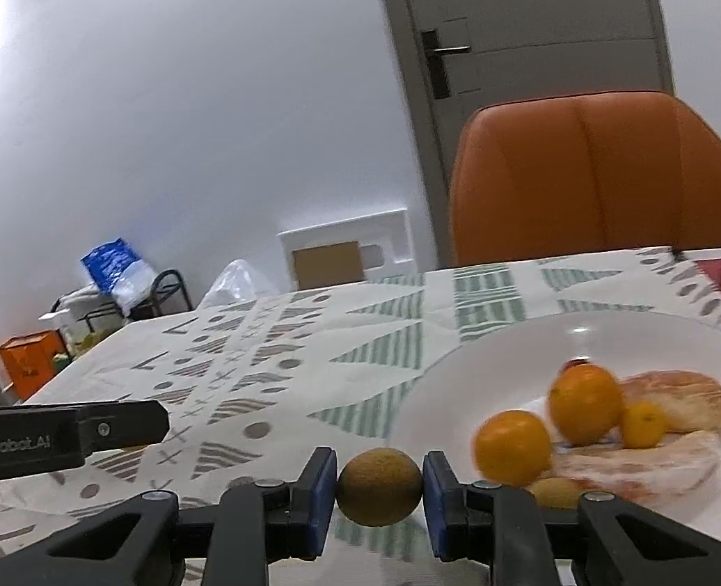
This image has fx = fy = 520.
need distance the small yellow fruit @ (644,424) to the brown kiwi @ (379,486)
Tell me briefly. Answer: ~0.17 m
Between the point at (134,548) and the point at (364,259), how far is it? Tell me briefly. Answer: 1.75 m
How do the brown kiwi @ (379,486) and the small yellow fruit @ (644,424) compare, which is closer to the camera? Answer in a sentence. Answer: The brown kiwi is in front.
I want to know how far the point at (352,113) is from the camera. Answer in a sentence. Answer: I'd say 1.66 m.
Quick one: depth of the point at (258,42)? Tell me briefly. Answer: Depth: 1.62 m.
